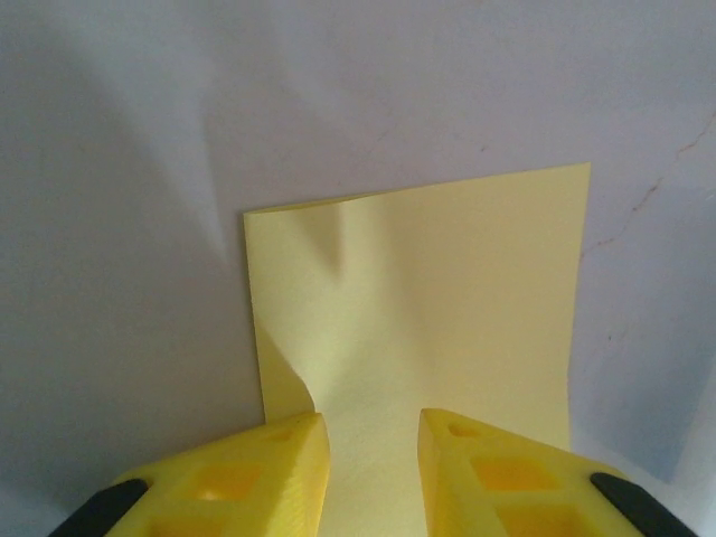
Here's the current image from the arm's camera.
Prompt: How far back from the lens is pixel 630,412?
(a) 17.9 cm
(b) 3.8 cm
(c) 10.7 cm
(d) 6.4 cm
Response: a

Prompt: What's the additional depth of pixel 491,113 compared with pixel 122,115?
(a) 15.0 cm
(b) 7.4 cm
(c) 1.8 cm
(d) 3.6 cm
Response: d

Prompt: Nearer to camera: pixel 209,72, or pixel 505,162?
(a) pixel 209,72
(b) pixel 505,162
Response: a

Prompt: Please tell me the depth of pixel 181,462 as seen from the camera.
(a) 4.5 cm
(b) 10.6 cm
(c) 6.9 cm
Response: c

Prompt: What's the camera depth reading for pixel 109,373?
(a) 13.2 cm
(b) 3.5 cm
(c) 1.8 cm
(d) 6.8 cm
Response: d

